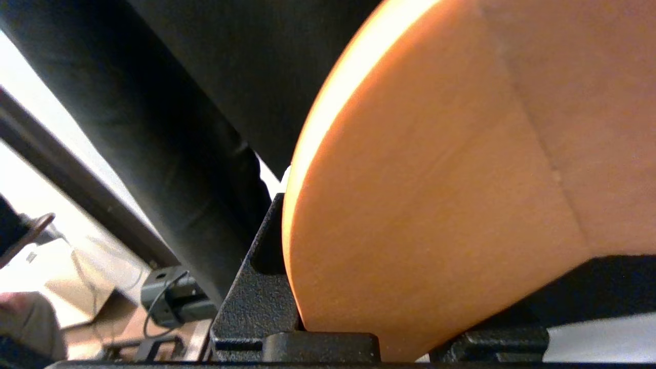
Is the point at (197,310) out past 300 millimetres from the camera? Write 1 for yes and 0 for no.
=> 1
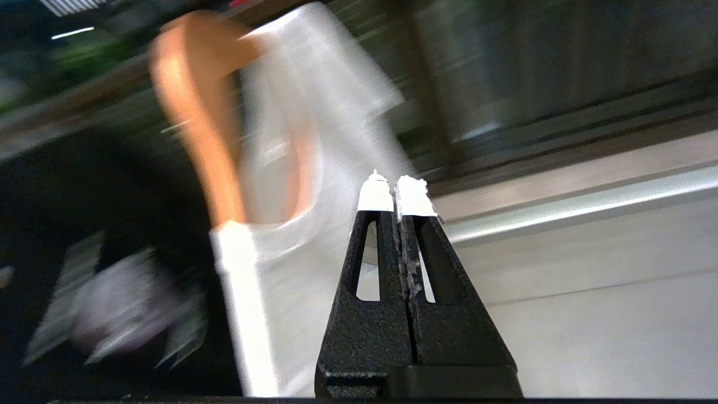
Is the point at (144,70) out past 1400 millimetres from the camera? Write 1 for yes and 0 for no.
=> 0
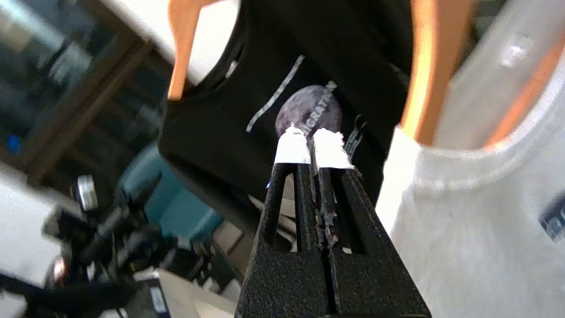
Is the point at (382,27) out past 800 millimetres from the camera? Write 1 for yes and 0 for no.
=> 0
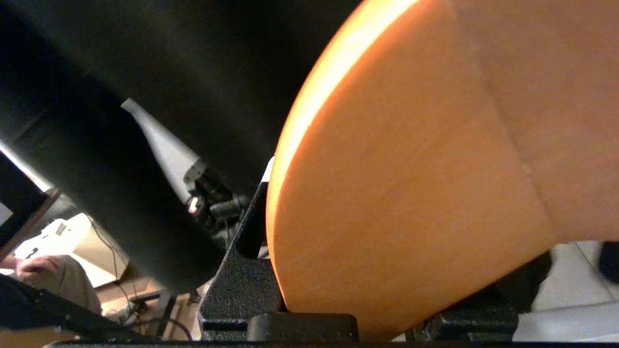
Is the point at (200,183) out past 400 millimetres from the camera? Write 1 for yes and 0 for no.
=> 1
